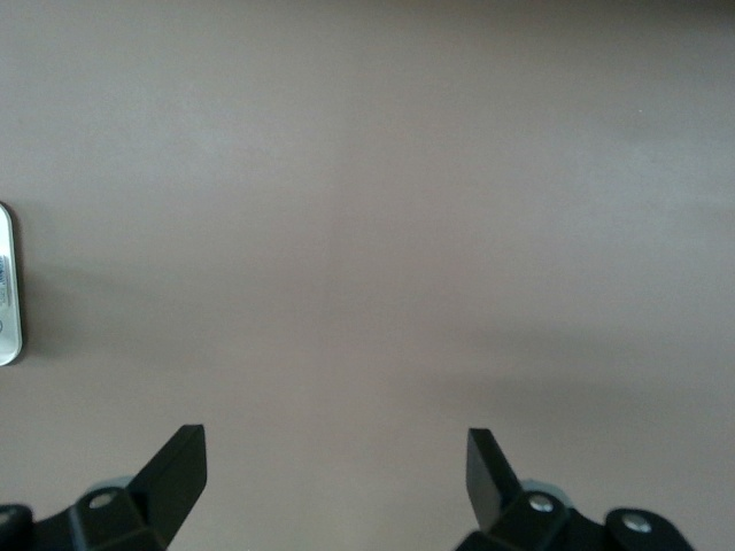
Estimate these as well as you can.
Relative to the camera, point <647, 72> sits at a depth of 52.8 cm.
The estimated depth of point <549, 233> from the camera is 55.8 cm.
The actual distance between point <549, 233> and point <663, 511> is close to 42.5 cm.
From where the picture was taken, point <448, 241> is about 56.2 cm away.
The image puts point <340, 440> at a depth of 60.4 cm.
